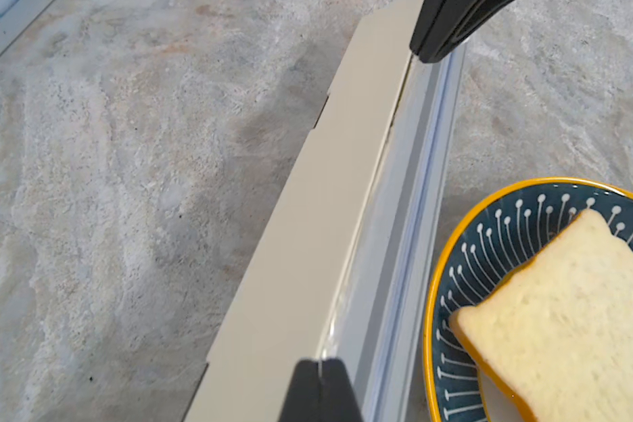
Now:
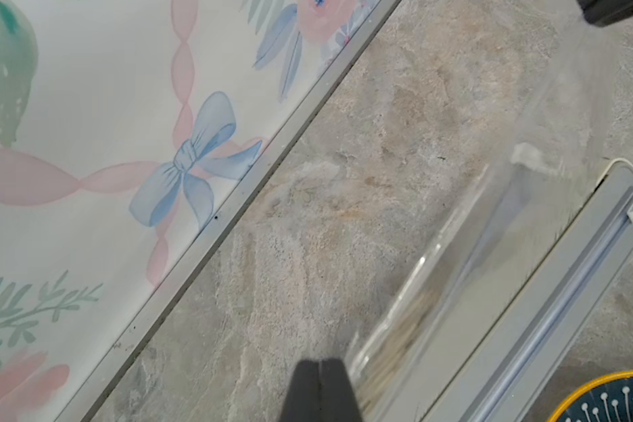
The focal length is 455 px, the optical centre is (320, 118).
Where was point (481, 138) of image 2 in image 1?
out of view
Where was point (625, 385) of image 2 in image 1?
[518, 197]
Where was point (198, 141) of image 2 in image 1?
out of view
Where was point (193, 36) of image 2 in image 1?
out of view
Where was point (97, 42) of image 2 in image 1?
out of view
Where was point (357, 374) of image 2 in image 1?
[193, 245]
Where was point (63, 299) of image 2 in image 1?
out of view
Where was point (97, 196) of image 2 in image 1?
out of view
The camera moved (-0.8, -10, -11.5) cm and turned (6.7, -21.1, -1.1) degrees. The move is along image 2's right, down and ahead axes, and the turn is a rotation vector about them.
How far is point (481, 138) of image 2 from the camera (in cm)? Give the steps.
Match in image 1: out of view, so can't triangulate
Depth ≈ 49.9 cm
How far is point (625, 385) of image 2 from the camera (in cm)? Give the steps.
Match in image 1: (518, 197)
Lens distortion: small, but non-square pixels can throw off triangulation
Depth ≈ 32.3 cm
